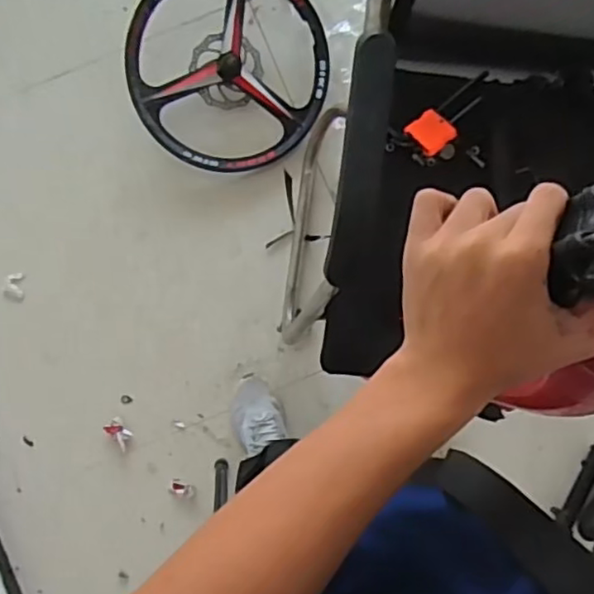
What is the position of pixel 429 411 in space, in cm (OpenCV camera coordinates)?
(6.9, 6.0, 33.9)

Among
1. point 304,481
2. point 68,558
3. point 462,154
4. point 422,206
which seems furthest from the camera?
point 68,558

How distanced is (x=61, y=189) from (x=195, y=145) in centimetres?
29.5

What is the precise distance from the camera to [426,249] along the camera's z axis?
0.357 m

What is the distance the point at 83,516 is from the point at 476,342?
1.159 metres

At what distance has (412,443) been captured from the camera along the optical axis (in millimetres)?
335

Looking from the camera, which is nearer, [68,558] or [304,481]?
[304,481]

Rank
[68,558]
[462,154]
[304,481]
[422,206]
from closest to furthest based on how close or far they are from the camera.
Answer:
[304,481]
[422,206]
[462,154]
[68,558]

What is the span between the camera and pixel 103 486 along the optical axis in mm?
1284

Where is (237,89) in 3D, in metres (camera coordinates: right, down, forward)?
(-0.126, -0.424, 1.318)

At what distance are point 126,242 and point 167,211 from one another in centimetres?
11.0

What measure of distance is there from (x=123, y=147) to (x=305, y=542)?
113.9 centimetres

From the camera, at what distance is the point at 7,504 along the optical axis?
1.265 meters

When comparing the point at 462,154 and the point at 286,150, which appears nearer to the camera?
the point at 462,154

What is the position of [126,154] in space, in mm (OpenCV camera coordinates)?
(-353, -293, 1297)

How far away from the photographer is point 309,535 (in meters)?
0.304

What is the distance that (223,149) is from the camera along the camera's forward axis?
52.28 inches

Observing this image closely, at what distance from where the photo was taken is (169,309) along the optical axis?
4.312 feet

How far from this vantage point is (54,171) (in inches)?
51.26

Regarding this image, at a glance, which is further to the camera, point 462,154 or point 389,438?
point 462,154

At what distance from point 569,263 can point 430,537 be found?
0.596 feet

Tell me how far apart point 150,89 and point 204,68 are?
12.3 centimetres

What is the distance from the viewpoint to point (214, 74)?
1.300m
